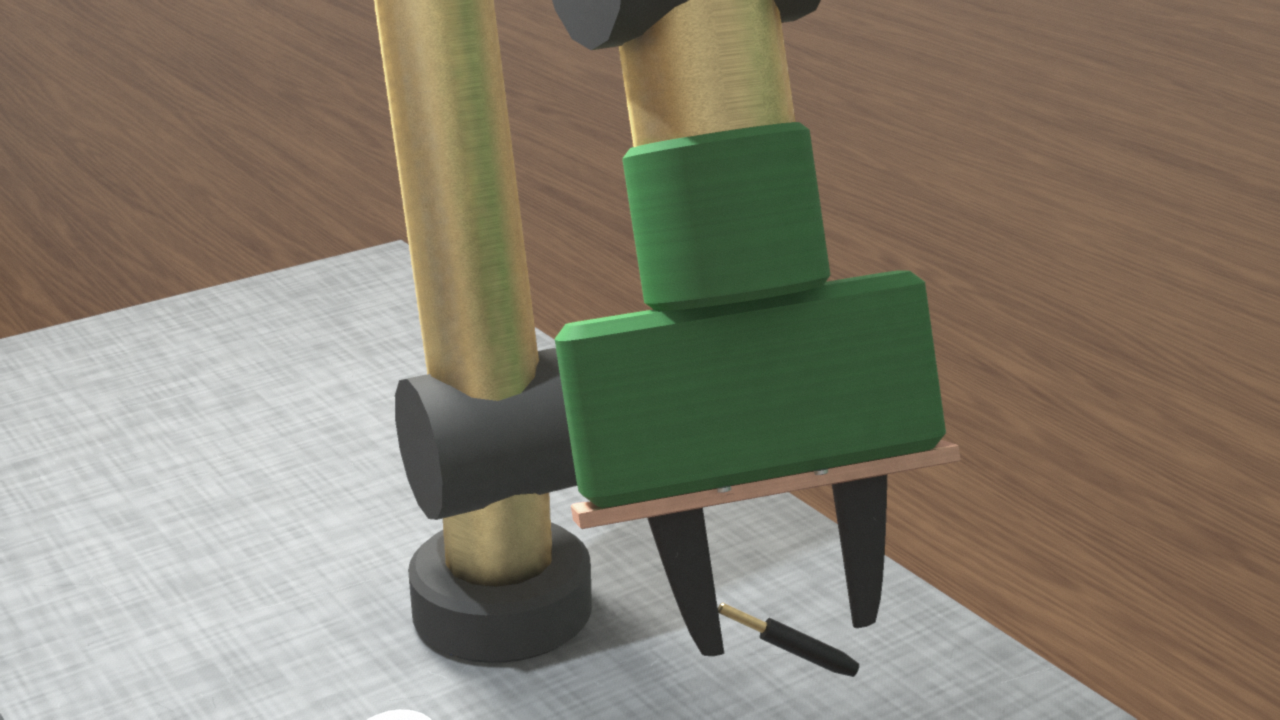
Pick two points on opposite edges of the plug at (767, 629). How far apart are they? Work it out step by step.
Physical size ≈ 5.4 cm
Opposite edges: (719, 607), (857, 671)
Size in the image = √((857 - 719)² + (671 - 607)²) = 152 px
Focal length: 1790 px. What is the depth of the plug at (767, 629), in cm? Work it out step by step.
Distance = focal length · physical size / size in the image = 1790 · 5.4 / 152 = 63.6 cm
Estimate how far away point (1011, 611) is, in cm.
215.0
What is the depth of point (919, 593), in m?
0.945
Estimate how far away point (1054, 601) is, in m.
2.168
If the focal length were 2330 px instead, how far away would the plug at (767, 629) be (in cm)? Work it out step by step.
Distance = focal length · physical size / size in the image = 2330 · 5.4 / 152 = 82.8 cm
